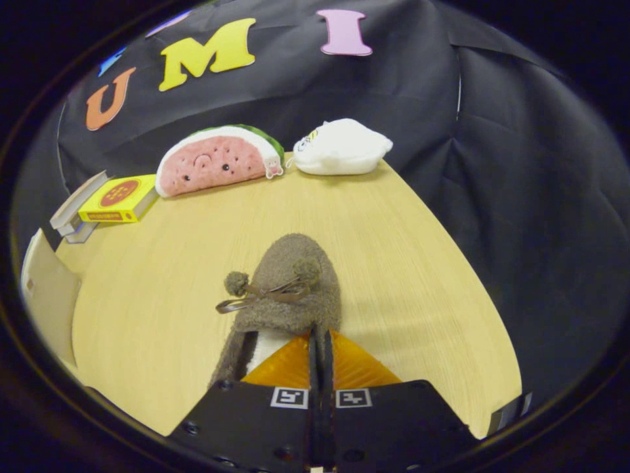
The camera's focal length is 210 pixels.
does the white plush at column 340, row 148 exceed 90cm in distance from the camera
no

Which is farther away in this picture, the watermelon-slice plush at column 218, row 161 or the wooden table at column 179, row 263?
the watermelon-slice plush

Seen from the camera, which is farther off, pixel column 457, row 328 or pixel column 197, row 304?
Pixel column 197, row 304.

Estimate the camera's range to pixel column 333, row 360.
Pixel column 333, row 360 sits about 9.7cm away.

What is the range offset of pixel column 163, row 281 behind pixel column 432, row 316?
Something like 3.7cm.

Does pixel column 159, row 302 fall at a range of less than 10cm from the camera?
no

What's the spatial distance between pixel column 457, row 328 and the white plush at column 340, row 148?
I'd say 38.2cm.

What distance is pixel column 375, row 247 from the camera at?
27.5cm from the camera.

